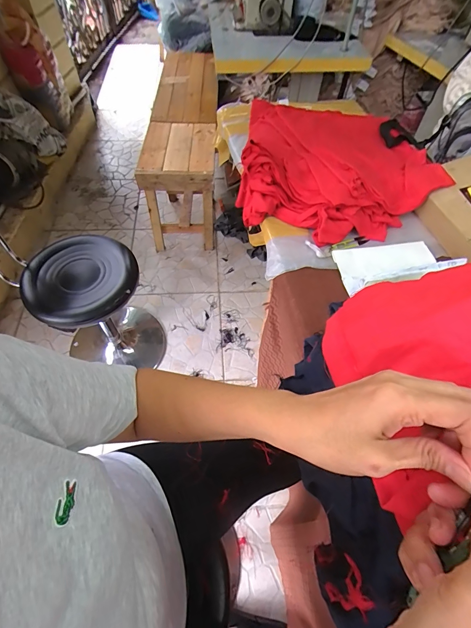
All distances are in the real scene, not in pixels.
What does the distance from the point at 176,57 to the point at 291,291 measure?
1828 millimetres

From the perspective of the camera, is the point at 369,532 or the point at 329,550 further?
the point at 329,550

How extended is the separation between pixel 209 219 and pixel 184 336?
55.1cm

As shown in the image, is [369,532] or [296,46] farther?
[296,46]

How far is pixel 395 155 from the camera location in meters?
0.85

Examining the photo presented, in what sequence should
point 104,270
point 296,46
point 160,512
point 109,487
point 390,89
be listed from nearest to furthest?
point 109,487
point 160,512
point 104,270
point 296,46
point 390,89

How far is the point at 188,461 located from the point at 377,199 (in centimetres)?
67.0

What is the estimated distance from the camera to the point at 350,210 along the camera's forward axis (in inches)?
27.45

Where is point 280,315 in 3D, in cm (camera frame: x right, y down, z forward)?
(10.0, 0.3, 70.6)

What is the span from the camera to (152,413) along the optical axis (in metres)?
0.32

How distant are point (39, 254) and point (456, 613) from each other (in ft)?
3.56

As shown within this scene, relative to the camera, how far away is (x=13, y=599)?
0.19 metres

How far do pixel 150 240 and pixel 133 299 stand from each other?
36.7 centimetres

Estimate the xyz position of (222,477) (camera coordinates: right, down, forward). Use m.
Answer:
(-0.023, 0.287, 0.545)

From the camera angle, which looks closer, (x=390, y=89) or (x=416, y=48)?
(x=416, y=48)

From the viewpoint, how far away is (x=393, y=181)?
29.97 inches

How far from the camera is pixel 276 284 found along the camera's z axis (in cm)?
66.3

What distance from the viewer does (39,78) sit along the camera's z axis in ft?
5.24

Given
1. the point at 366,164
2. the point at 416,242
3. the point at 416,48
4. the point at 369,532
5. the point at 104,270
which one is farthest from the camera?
the point at 416,48

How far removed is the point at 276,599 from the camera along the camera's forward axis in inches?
33.99

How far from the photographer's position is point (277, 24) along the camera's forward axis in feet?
3.94

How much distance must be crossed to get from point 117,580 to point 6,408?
174 millimetres

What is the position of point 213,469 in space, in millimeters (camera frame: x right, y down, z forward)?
(-39, 274, 547)
